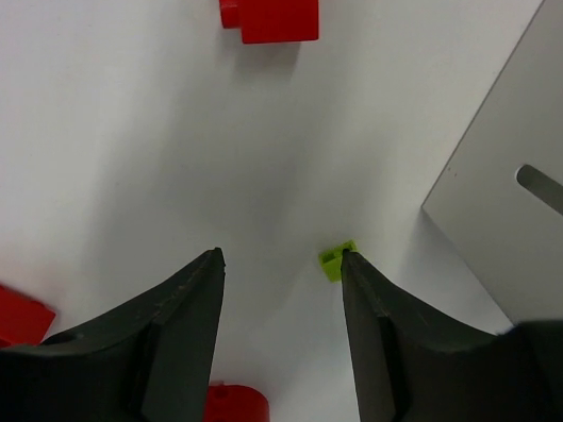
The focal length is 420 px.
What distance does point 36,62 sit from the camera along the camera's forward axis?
0.419 feet

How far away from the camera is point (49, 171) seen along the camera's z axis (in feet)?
0.473

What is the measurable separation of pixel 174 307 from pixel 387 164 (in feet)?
0.310

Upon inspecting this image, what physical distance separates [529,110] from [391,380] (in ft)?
0.318

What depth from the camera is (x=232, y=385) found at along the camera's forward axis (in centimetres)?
20.1

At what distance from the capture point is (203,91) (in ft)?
0.444

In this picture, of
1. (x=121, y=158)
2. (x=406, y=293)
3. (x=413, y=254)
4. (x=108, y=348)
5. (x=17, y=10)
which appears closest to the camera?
(x=108, y=348)

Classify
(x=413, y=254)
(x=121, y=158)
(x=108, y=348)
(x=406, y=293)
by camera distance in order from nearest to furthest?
(x=108, y=348) < (x=406, y=293) < (x=121, y=158) < (x=413, y=254)

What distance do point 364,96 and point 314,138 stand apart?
0.073ft

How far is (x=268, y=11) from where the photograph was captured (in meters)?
0.098

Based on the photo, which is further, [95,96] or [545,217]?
[95,96]

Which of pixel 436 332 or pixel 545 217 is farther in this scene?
pixel 545 217

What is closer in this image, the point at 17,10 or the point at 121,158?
the point at 17,10

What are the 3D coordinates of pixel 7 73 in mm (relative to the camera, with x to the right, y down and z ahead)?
(-83, -42, 129)

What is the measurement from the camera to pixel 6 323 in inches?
6.01

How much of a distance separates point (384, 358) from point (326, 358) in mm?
132

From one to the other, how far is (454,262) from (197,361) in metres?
0.118

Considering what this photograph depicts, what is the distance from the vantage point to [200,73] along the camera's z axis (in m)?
0.133

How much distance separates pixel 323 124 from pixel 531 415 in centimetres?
12.0

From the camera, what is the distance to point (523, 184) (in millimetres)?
117

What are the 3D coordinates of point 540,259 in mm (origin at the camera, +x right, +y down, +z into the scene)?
(66, 12, 102)

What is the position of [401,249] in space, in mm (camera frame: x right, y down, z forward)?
(50, 16, 171)

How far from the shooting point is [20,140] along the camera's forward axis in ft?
0.454
